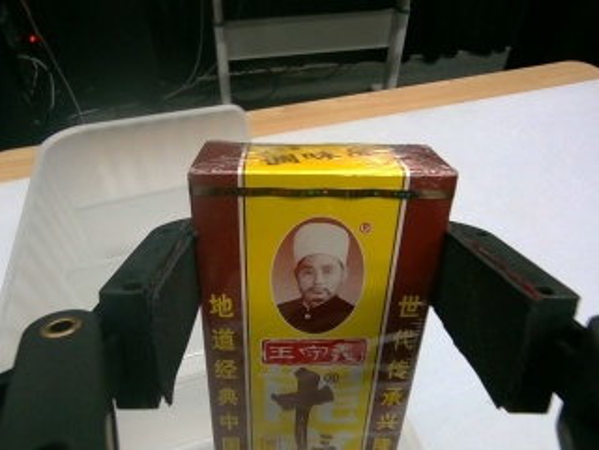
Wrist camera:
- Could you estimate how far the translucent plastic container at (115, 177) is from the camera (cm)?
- 26.7 centimetres
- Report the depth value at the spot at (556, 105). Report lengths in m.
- 0.469 metres
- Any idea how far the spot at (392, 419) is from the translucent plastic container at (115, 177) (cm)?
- 23.1 centimetres
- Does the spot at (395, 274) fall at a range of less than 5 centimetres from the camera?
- no
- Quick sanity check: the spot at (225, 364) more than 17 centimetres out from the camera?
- no
